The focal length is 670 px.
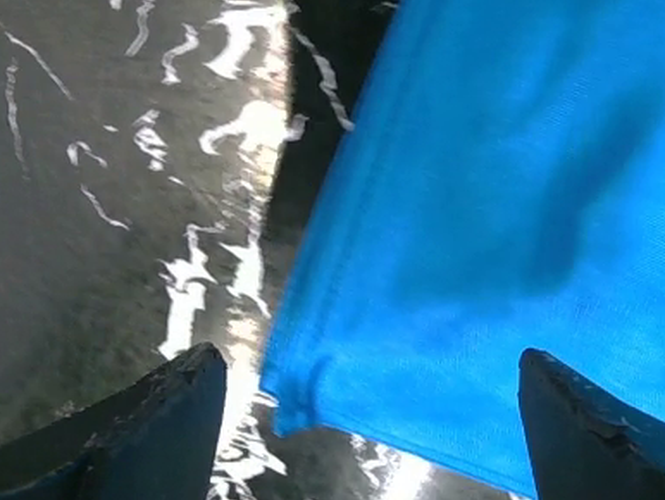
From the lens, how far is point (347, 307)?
0.546 ft

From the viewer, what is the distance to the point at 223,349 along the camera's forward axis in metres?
0.182

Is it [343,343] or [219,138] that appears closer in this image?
[219,138]

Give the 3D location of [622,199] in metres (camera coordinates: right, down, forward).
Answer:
(0.061, -0.011, 0.137)

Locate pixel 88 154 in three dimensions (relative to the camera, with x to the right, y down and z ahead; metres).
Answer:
(-0.055, -0.022, 0.158)

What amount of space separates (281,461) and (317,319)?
5.9cm

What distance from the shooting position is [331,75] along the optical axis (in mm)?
136

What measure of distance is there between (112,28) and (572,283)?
0.112m

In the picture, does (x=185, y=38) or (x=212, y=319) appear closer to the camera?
(x=185, y=38)

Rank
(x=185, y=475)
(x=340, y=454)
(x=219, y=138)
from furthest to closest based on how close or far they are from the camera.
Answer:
(x=340, y=454)
(x=219, y=138)
(x=185, y=475)

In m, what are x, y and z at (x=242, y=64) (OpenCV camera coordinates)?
(-0.018, -0.037, 0.139)

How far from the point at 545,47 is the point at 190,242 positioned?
92 mm

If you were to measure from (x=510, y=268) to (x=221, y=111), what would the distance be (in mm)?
73

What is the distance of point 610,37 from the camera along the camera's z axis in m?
0.121

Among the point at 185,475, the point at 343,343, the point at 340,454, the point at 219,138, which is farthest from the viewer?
the point at 340,454

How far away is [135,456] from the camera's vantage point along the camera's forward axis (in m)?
0.096

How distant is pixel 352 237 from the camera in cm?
15.5

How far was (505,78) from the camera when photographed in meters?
0.129

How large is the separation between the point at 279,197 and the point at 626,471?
0.316 feet

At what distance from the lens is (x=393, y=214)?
15.0cm

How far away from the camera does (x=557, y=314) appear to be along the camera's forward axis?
15.5 centimetres

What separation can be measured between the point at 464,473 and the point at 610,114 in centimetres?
11.0

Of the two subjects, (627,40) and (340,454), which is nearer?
(627,40)
